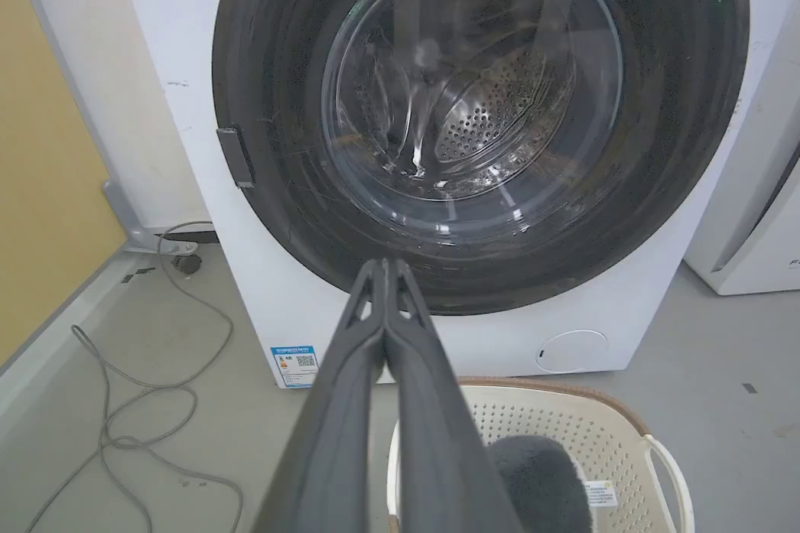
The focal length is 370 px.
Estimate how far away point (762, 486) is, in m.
0.49
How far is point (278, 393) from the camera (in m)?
0.68
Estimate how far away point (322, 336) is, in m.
0.57
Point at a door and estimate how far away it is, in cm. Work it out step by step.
Position in the image: (274, 121)
Edges: (222, 149), (715, 149)
Apparent size = 715 − 222 = 493 px
Real size ≈ 48.2 cm
Depth = focal length × real size ÷ apparent size = 370 × 48.2 ÷ 493 = 36.2 cm
